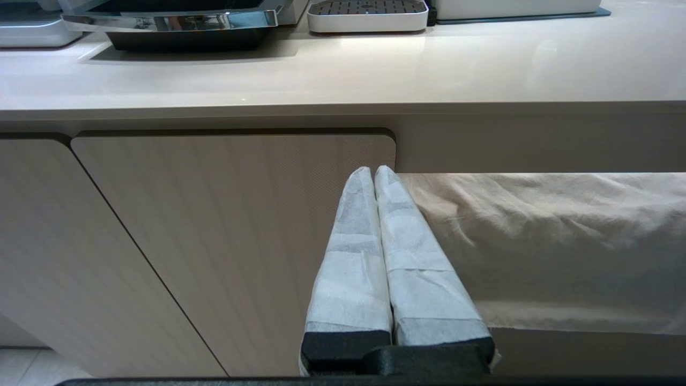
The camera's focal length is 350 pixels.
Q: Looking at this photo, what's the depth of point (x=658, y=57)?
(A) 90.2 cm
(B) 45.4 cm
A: B
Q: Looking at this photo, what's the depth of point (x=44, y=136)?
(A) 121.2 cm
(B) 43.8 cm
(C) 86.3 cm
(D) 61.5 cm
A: B
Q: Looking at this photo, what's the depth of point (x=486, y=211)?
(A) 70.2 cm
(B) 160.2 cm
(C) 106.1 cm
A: A
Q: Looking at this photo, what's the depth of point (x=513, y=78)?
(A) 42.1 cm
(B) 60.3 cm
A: A
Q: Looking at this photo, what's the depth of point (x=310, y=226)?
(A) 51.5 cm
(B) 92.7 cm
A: A
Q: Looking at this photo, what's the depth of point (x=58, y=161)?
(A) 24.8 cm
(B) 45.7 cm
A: B
